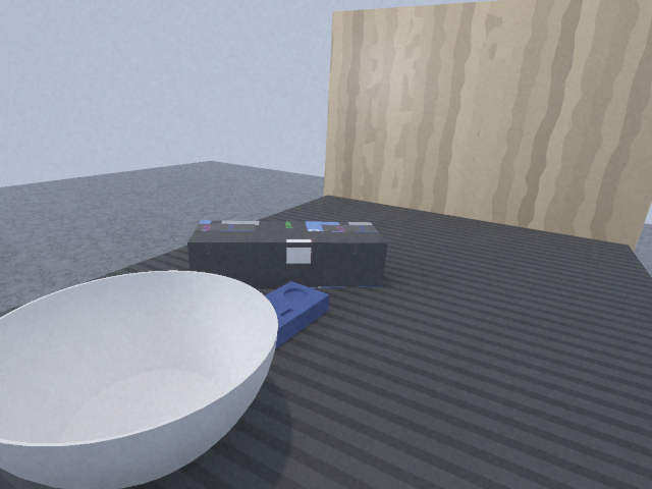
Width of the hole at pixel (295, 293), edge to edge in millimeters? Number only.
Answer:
26
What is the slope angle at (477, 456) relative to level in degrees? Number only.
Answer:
0
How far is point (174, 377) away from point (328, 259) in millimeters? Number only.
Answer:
219
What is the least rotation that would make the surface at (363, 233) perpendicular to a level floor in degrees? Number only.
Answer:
90
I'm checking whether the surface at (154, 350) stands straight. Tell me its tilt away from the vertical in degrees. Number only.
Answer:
39
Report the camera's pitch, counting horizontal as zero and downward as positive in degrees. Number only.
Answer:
20
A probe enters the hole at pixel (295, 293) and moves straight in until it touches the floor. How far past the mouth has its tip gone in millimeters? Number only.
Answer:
4
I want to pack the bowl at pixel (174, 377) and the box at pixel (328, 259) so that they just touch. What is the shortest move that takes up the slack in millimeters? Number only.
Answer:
116
